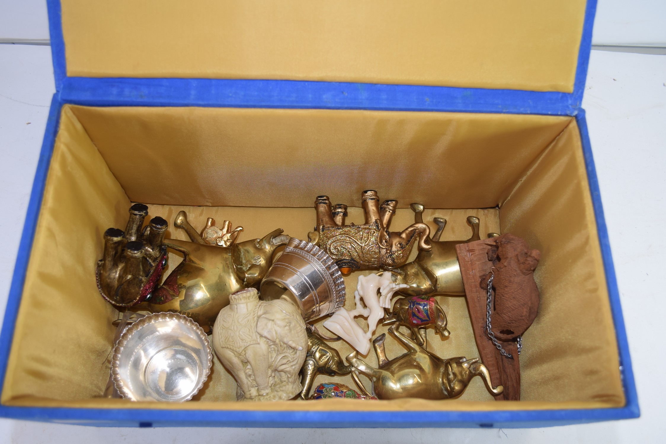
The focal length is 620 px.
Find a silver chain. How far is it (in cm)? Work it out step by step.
Position in the image: (490, 325)
Edges: (490, 271), (509, 359)
Size in pixels = √((509 - 490)² + (359 - 271)²) = 90 px
Real size ≈ 7.4 cm
Depth = focal length · real size / size in pixels = 620 · 7.4 / 90 = 51.0 cm
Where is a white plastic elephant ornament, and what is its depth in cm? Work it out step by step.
Position in the image: (262, 345)
Edges: (242, 291), (280, 399)
Size in pixels = √((280 - 242)² + (399 - 291)²) = 114 px
Real size ≈ 8.5 cm
Depth = focal length · real size / size in pixels = 620 · 8.5 / 114 = 46.2 cm
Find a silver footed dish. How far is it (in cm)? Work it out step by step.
Position in the image: (162, 359)
Edges: (113, 374), (208, 343)
Size in pixels = √((208 - 113)² + (374 - 343)²) = 100 px
Real size ≈ 8.2 cm
Depth = focal length · real size / size in pixels = 620 · 8.2 / 100 = 50.8 cm
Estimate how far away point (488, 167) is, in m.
0.551
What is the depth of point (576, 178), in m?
0.484
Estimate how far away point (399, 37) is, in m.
0.485
